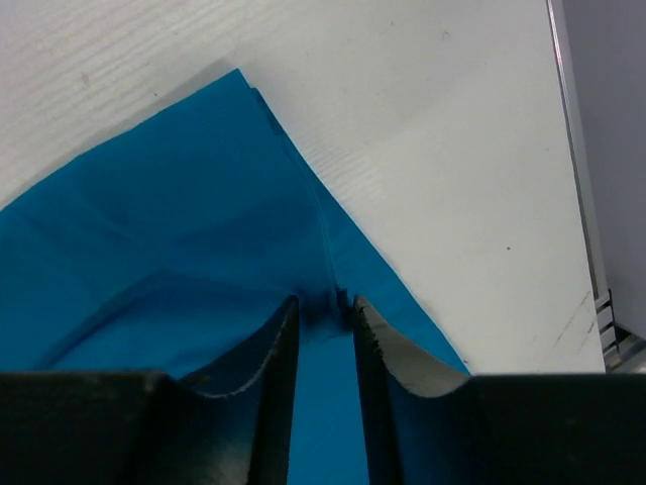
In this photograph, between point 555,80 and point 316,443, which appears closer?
point 555,80

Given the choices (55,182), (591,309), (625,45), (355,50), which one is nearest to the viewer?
(55,182)

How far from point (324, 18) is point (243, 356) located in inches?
6.22

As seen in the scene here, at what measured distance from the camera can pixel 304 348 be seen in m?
0.232

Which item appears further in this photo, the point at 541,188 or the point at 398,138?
the point at 541,188

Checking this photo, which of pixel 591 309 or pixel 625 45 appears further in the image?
pixel 591 309

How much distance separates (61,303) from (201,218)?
0.074m

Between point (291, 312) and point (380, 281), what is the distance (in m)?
0.121

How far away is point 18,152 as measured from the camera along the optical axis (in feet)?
0.527

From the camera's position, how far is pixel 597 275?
34.4 centimetres

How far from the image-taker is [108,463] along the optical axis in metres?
0.030

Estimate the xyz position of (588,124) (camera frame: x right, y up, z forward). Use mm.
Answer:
(188, 90, 286)

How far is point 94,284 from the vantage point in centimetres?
18.2

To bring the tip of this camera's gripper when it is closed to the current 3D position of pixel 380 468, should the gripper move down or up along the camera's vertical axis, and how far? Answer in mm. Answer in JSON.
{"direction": "down", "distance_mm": 29}

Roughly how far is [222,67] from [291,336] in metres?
0.125

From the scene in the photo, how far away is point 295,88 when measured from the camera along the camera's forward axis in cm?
18.7

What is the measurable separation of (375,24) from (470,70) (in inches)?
2.37

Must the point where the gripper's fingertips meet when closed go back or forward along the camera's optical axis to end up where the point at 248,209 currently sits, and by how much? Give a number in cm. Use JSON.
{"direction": "forward", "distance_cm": 4.4}

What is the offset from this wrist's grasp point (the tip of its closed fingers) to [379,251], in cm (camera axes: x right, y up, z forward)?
(3.0, 1.7, 8.6)

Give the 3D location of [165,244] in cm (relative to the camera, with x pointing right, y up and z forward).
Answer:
(-7.8, 0.2, 18.6)

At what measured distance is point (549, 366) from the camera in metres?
0.338

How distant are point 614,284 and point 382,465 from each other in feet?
1.243

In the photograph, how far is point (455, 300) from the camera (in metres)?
0.272

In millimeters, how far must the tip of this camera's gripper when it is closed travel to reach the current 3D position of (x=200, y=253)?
77

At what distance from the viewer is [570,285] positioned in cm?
30.7

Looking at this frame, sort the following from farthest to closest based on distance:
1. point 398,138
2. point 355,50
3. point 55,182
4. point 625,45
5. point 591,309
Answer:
point 591,309, point 625,45, point 398,138, point 355,50, point 55,182

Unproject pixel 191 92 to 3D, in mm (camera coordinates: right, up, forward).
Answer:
(-61, 69, 173)
